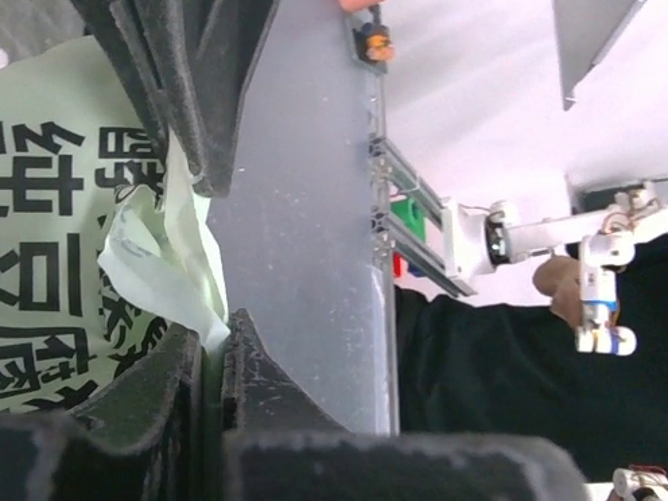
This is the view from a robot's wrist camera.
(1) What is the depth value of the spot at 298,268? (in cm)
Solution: About 62.7 centimetres.
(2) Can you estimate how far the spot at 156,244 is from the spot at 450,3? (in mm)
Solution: Approximately 1334 millimetres.
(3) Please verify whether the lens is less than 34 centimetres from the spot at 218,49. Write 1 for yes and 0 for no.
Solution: 1
